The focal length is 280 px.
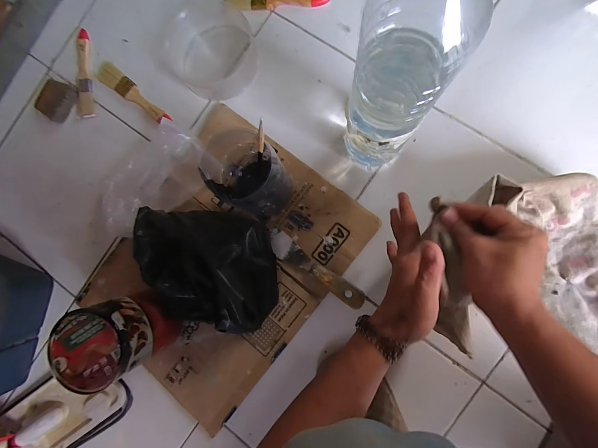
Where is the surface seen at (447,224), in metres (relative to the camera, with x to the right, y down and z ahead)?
(0.152, 0.001, 0.285)

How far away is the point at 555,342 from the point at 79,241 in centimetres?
68.6

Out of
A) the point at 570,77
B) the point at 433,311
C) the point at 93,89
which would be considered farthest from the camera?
the point at 93,89

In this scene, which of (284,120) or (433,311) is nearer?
(433,311)

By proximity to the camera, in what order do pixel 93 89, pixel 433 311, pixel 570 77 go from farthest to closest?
pixel 93 89 → pixel 570 77 → pixel 433 311

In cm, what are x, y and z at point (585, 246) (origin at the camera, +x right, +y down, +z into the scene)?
(38.8, 3.1, 37.9)

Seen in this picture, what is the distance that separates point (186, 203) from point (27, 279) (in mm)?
288

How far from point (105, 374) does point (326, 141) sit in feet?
1.421

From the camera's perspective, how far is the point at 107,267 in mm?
478

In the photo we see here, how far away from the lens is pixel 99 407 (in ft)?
1.520

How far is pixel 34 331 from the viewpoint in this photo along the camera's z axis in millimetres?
485

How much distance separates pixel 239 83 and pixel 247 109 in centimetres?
5.5

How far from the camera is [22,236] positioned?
549 mm

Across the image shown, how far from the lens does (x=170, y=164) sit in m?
0.460

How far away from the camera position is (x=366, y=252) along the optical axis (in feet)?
1.439

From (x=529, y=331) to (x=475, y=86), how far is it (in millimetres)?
369

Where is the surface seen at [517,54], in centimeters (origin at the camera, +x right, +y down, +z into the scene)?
(32.9, -25.5, 42.1)

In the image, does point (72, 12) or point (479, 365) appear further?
point (72, 12)

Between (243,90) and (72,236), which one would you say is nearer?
(243,90)

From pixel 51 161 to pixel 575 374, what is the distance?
80.6 centimetres

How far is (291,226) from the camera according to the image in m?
0.439

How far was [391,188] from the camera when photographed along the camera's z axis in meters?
0.435

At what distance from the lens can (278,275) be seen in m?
0.435
